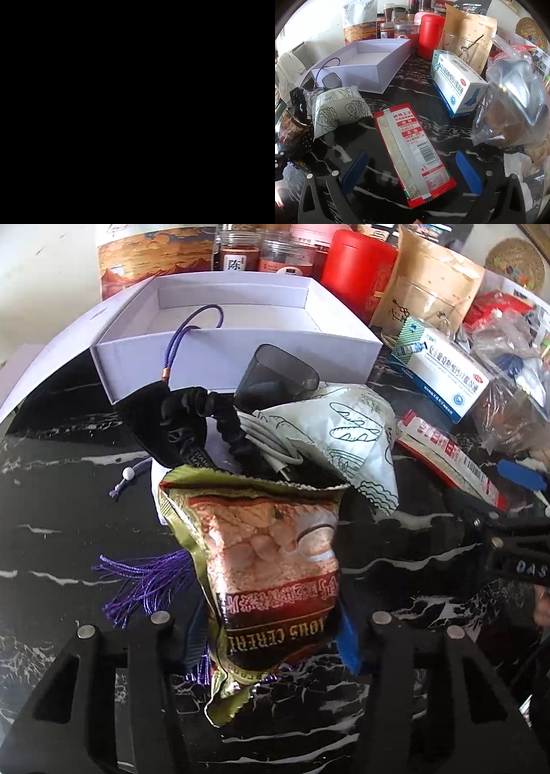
the black marble table at (x=446, y=131) z-depth (inches)	5.9
the spot at (x=467, y=131) z-depth (inches)	6.0
the red snack packet at (x=410, y=155) z-depth (inches)	4.6
the spot at (x=443, y=97) z-depth (inches)	7.1
the spot at (x=457, y=107) z-depth (inches)	5.6
the spot at (x=424, y=122) z-depth (inches)	6.2
